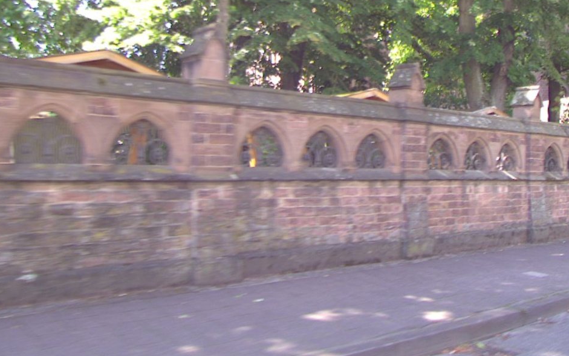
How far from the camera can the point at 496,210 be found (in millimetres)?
10374

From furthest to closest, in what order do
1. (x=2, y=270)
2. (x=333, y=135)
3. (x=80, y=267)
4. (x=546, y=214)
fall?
(x=546, y=214) > (x=333, y=135) > (x=80, y=267) > (x=2, y=270)

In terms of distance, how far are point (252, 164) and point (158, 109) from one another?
141cm

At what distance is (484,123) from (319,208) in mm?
3913

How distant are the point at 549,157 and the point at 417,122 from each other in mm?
4298

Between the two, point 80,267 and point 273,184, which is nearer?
point 80,267

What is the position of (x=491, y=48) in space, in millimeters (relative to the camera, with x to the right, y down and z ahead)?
(4982, -3010, 14165)

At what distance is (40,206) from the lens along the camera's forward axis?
584cm

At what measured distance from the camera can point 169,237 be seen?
6.58 m

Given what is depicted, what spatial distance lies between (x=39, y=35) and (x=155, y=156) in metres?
22.1

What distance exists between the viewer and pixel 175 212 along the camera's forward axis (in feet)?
21.9

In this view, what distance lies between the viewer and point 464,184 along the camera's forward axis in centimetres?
980

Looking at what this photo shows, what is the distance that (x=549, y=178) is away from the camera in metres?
11.5

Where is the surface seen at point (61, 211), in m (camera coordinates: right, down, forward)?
(-2.14, 0.31, 5.93)

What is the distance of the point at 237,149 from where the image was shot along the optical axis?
7.22m

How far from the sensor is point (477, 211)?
9.99 metres

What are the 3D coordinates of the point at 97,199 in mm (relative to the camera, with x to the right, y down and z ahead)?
(-1877, 206, 6162)

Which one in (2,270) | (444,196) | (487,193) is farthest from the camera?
(487,193)

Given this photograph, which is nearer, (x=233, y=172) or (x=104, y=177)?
(x=104, y=177)

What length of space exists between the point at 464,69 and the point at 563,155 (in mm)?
3493

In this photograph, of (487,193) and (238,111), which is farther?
(487,193)

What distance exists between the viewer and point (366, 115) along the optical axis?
27.8 feet

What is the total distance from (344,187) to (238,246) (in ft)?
6.11
